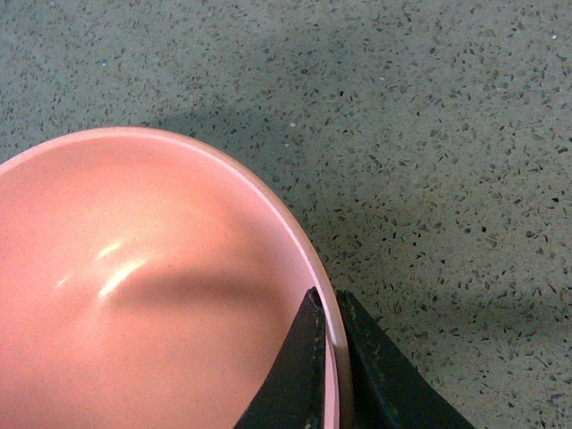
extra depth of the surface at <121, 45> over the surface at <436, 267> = 6 centimetres
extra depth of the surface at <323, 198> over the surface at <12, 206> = 3 centimetres
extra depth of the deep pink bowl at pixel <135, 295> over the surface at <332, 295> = 6 centimetres
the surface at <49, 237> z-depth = 13 centimetres
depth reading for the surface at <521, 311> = 12 centimetres
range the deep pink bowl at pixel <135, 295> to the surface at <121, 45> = 13 centimetres
